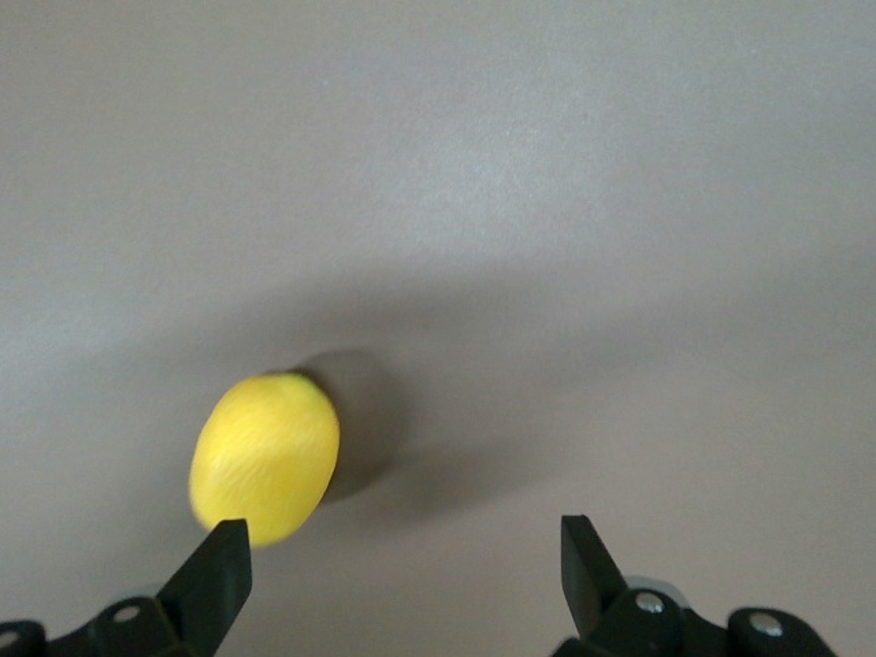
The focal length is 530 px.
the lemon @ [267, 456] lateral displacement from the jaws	left 6 centimeters
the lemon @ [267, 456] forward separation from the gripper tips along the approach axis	6 centimeters
